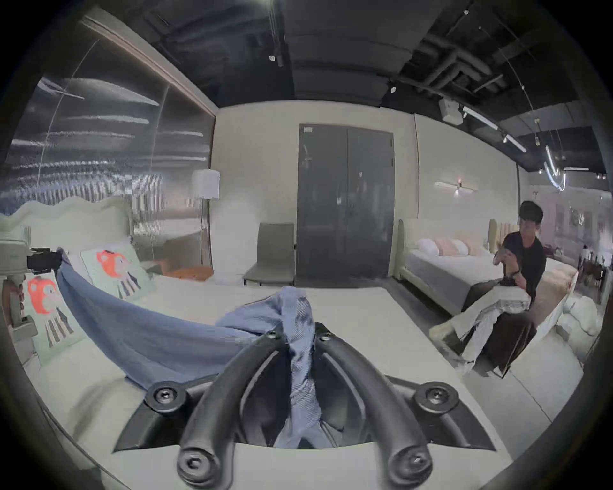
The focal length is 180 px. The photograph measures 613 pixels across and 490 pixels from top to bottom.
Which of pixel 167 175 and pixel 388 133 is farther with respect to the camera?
pixel 388 133

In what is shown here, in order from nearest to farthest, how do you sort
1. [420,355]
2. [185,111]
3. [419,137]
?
[420,355]
[185,111]
[419,137]

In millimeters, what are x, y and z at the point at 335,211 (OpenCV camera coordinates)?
(412, -494, 2552)

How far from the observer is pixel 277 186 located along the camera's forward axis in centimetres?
245.7

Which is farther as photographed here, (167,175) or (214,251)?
(214,251)

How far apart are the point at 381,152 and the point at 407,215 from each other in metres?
1.07

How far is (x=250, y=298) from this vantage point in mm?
899

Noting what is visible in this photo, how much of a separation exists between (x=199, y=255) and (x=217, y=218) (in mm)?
614

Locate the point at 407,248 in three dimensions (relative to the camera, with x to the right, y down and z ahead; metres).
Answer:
(1.429, 0.032, 2.311)

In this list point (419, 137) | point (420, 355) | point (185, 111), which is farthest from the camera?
point (419, 137)

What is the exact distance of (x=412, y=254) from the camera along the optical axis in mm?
2102

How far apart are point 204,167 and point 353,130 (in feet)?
7.72

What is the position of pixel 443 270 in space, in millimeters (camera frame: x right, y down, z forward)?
(1368, 239, 1460)

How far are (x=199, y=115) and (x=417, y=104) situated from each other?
364.4cm

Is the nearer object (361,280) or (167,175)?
(167,175)

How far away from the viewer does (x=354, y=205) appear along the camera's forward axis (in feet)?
8.33

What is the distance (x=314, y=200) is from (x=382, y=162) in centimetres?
122.2

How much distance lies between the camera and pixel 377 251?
2690 mm

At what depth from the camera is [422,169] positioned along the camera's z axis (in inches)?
93.85

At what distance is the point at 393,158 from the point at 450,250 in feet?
5.29

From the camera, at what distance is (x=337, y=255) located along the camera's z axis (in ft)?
8.81

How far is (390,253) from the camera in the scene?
8.857ft

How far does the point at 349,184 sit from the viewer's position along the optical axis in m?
2.48
